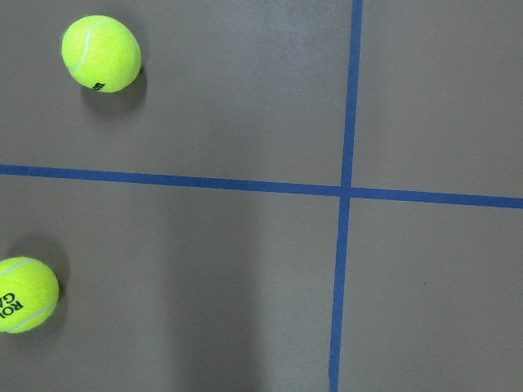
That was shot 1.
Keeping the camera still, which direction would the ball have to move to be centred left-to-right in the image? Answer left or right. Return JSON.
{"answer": "right"}
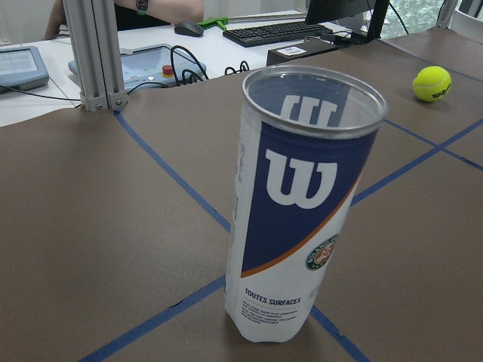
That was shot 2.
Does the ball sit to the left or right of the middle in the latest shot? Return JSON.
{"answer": "right"}
